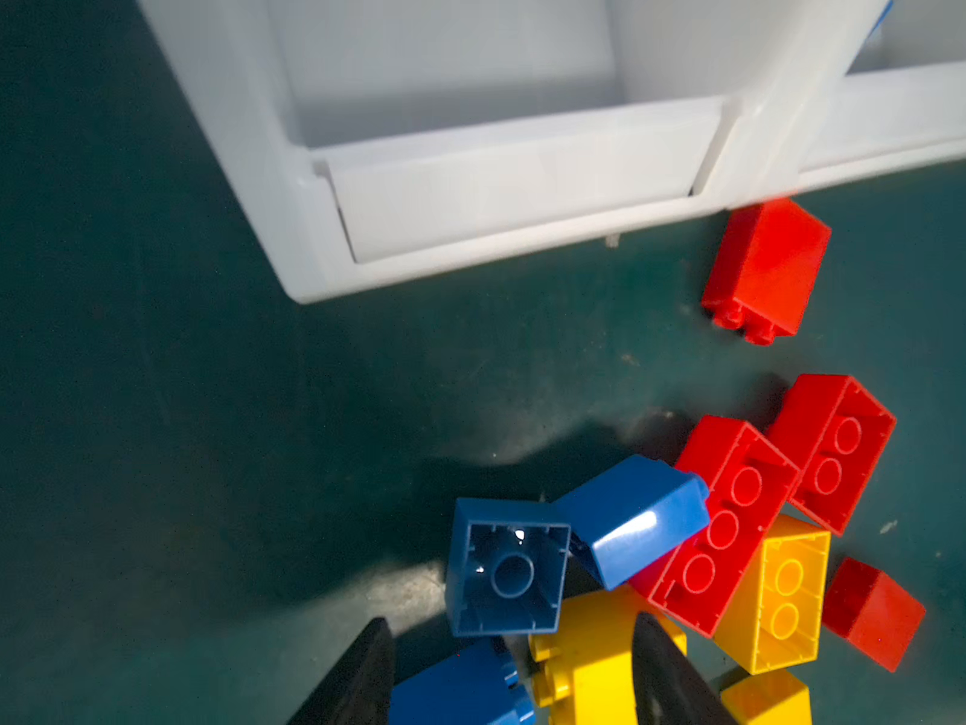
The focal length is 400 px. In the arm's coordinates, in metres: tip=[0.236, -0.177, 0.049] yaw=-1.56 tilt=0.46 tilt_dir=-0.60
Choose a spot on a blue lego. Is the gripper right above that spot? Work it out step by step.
Blue lego: at (459, 690)
Where the gripper would land: (484, 570)
Error right in the image ≈ -0.007 m
Error up in the image ≈ -0.037 m
Image right, in the arm's axes = (cos(yaw), sin(yaw)) = (cos(-1.56), sin(-1.56)) = (0.011, -1.000)
Image up, in the arm's axes = (-sin(yaw), cos(yaw)) = (1.000, 0.011)
Move = error right · image right + error up · image up = -0.007 · (0.011, -1.000) + (-0.037) · (1.000, 0.011) = (-0.037, 0.007) m
New position = tip + move = (0.236, -0.177) + (-0.037, 0.007) = (0.199, -0.170) m
Distance to move = √((-0.037)² + 0.007²) = 0.038 m
Lined up (within 0.02 m)? 0.038 ≥ 0.02, so no
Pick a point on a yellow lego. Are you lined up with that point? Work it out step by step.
Yellow lego: at (591, 660)
Where the gripper would land: (484, 570)
Error right in the image ≈ 0.033 m
Error up in the image ≈ -0.029 m
Image right, in the arm's axes = (cos(yaw), sin(yaw)) = (cos(-1.56), sin(-1.56)) = (0.011, -1.000)
Image up, in the arm's axes = (-sin(yaw), cos(yaw)) = (1.000, 0.011)
Move = error right · image right + error up · image up = 0.033 · (0.011, -1.000) + (-0.029) · (1.000, 0.011) = (-0.029, -0.033) m
New position = tip + move = (0.236, -0.177) + (-0.029, -0.033) = (0.207, -0.210) m
Distance to move = √((-0.029)² + (-0.033)²) = 0.044 m
Lined up (within 0.02 m)? 0.044 ≥ 0.02, so no
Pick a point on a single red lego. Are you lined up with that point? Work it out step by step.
Single red lego: at (767, 270)
Where the gripper would land: (484, 570)
Error right in the image ≈ 0.102 m
Error up in the image ≈ 0.085 m
Image right, in the arm's axes = (cos(yaw), sin(yaw)) = (cos(-1.56), sin(-1.56)) = (0.011, -1.000)
Image up, in the arm's axes = (-sin(yaw), cos(yaw)) = (1.000, 0.011)
Move = error right · image right + error up · image up = 0.102 · (0.011, -1.000) + 0.085 · (1.000, 0.011) = (0.086, -0.101) m
New position = tip + move = (0.236, -0.177) + (0.086, -0.101) = (0.322, -0.278) m
Distance to move = √(0.086² + (-0.101)²) = 0.133 m
Lined up (within 0.02 m)? 0.133 ≥ 0.02, so no
